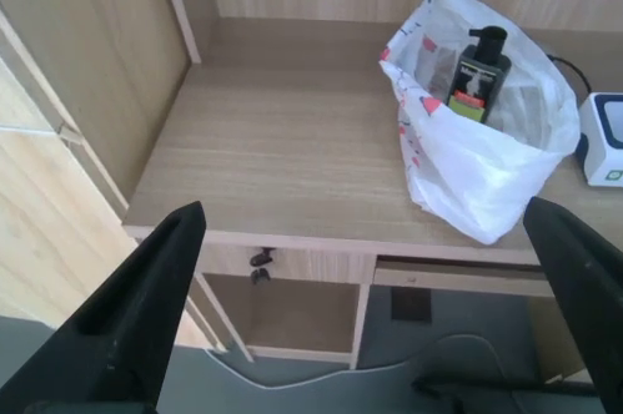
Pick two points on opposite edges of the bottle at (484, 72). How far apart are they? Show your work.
Actual size ≈ 6.0 cm
Edges: (458, 62), (504, 80)
Apparent size = sqrt((504 - 458)^2 + (80 - 62)^2) = 49 px
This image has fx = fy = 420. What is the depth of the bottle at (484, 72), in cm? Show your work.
Distance from the camera = focal length * actual size / apparent size = 420 * 6.0 / 49 = 51.4 cm
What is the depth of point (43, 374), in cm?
7.4
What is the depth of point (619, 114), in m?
0.506
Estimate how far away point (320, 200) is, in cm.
51.2
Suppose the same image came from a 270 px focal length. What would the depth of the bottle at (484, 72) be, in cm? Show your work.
Distance from the camera = focal length * actual size / apparent size = 270 * 6.0 / 49 = 33.1 cm
